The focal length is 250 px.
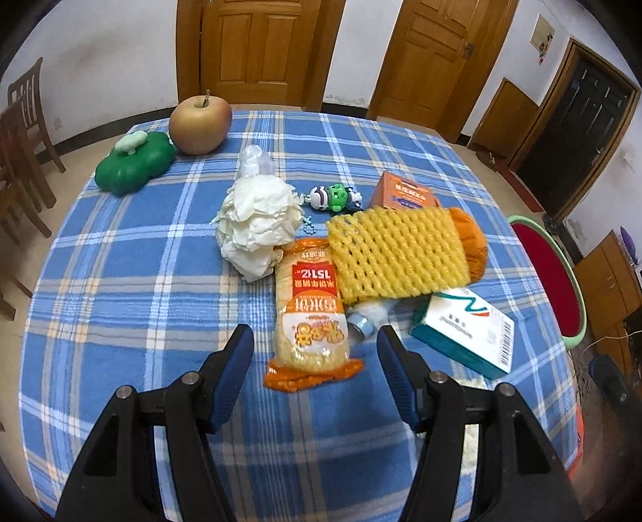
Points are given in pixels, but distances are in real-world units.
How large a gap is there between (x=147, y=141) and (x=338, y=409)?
0.960 ft

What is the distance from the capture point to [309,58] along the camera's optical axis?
1271 mm

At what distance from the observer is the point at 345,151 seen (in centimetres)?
26.9

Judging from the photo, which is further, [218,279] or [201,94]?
[201,94]

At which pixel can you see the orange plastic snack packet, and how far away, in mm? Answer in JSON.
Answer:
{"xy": [311, 317], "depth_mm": 128}

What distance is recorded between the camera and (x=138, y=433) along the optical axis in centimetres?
4.8

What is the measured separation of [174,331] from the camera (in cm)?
12.7

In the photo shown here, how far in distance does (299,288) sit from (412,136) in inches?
14.05

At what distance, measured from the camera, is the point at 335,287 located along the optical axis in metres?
0.140

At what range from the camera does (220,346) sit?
5.08 inches

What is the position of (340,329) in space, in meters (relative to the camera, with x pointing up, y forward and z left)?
(-0.034, 0.127, -0.012)

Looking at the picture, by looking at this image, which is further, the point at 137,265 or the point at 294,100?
the point at 294,100

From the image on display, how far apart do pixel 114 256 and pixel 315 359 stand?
16.9 cm

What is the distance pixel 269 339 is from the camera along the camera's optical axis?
13.8cm

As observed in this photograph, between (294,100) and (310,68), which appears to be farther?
(294,100)

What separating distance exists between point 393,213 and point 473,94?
7.620 feet

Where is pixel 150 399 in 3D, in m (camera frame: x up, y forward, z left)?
(-0.047, 0.063, 0.059)

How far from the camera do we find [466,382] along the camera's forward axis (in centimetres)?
13.9
